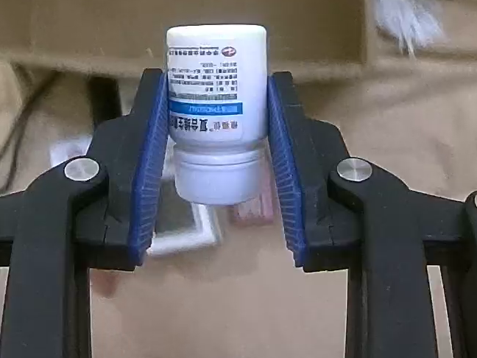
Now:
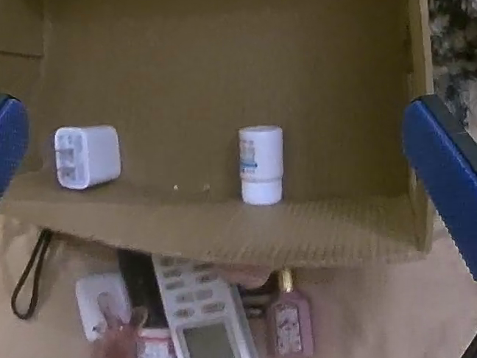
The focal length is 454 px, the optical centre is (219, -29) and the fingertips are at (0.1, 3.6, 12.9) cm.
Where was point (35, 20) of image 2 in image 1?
out of view
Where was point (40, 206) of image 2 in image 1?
[23, 57]
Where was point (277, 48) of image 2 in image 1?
out of view
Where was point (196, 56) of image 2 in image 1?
out of view
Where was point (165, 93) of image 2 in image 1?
out of view
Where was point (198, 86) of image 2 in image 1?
out of view
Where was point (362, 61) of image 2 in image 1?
out of view
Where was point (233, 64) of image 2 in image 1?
out of view
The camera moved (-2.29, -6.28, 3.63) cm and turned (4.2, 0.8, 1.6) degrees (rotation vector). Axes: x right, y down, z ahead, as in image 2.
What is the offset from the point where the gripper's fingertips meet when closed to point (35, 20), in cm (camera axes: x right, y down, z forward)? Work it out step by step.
Match in image 1: out of view, so can't triangulate
Depth by eye: about 34.2 cm
Right of the camera: about -14.7 cm
Down from the camera: about 3.9 cm
From the fingertips = (right, down, depth) - fingertips = (-14.7, 3.9, 34.2) - (0.1, 3.6, 12.9) = (-14.8, 0.3, 21.3) cm
Between the fingers? no
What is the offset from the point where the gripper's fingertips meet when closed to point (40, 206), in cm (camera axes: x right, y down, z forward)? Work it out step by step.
Match in image 1: (23, 57)
Lens distortion: too large to triangulate
Depth by eye: about 23.6 cm
Right of the camera: about -11.0 cm
Down from the camera: about 14.4 cm
From the fingertips = (right, down, depth) - fingertips = (-11.0, 14.4, 23.6) - (0.1, 3.6, 12.9) = (-11.1, 10.8, 10.7) cm
Between the fingers? no
